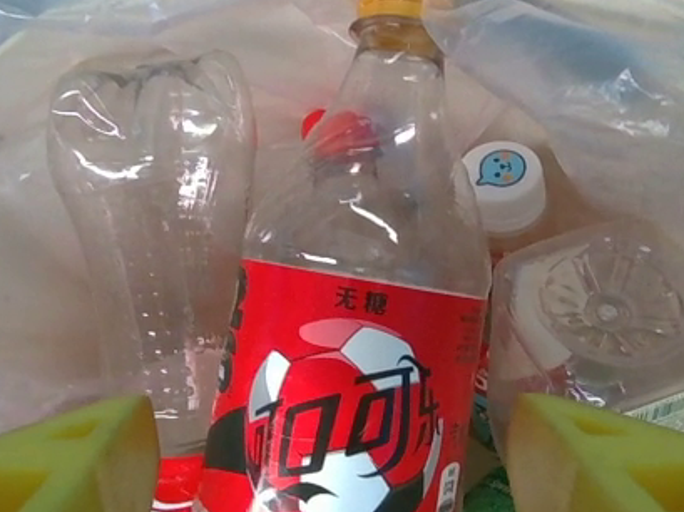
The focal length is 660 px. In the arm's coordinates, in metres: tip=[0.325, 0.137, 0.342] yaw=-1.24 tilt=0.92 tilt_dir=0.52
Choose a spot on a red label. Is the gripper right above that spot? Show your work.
Red label: pixel (340, 437)
Going straight down, the gripper lands at: (396, 450)
Offset right in the picture ~ -0.012 m
Offset up in the picture ~ 0.003 m
Picture right, in the arm's axes = (cos(yaw), sin(yaw)) = (cos(-1.24), sin(-1.24)) = (0.325, -0.946)
Picture up, in the arm's axes = (-sin(yaw), cos(yaw)) = (0.946, 0.325)
Move = offset right * picture right + offset up * picture up = -0.012 * (0.325, -0.946) + 0.003 * (0.946, 0.325) = (-0.001, 0.012) m
Goal = tip + move = (0.325, 0.137) + (-0.001, 0.012) = (0.324, 0.149) m
Distance to move = sqrt((-0.001)**2 + 0.012**2) = 0.012 m
Lined up (within 0.02 m)? 0.012 < 0.02, so yes
